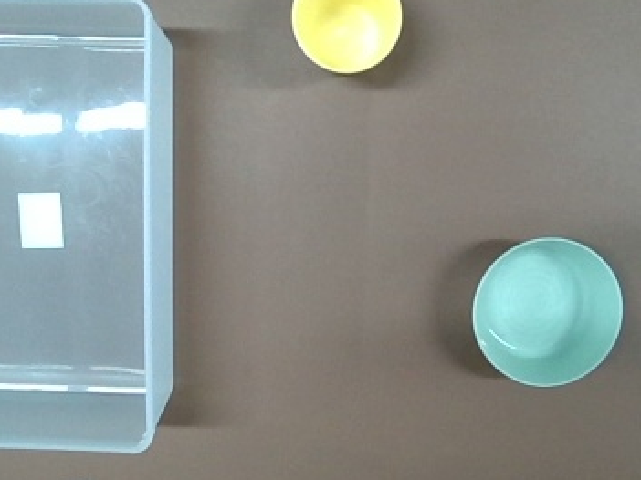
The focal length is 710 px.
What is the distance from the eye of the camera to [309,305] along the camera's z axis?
602mm

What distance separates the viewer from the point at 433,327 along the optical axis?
0.601 meters

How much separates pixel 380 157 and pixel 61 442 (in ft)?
1.082

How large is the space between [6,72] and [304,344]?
13.07 inches

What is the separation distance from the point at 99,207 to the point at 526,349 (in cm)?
38.1

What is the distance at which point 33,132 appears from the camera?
596 mm

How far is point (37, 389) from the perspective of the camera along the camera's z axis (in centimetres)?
61.6

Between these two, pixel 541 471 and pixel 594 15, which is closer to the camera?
pixel 594 15

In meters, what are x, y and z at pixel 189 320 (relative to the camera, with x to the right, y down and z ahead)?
(-0.111, 0.069, 0.607)

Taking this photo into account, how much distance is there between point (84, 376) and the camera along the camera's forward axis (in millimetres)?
613

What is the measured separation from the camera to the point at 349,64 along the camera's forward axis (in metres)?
0.581

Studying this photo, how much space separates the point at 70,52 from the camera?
23.23 inches

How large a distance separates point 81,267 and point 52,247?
2.9 centimetres

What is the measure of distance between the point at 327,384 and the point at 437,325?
10.7 cm

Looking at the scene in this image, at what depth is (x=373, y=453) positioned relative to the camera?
0.612m

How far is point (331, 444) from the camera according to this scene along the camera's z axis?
0.613 m

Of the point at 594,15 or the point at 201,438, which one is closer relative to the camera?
the point at 594,15

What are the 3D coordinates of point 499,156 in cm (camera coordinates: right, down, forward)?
(14.9, -7.0, 58.5)

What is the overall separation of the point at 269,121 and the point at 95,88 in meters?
0.144

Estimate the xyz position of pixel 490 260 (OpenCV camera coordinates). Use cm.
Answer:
(14.4, 1.7, 59.4)
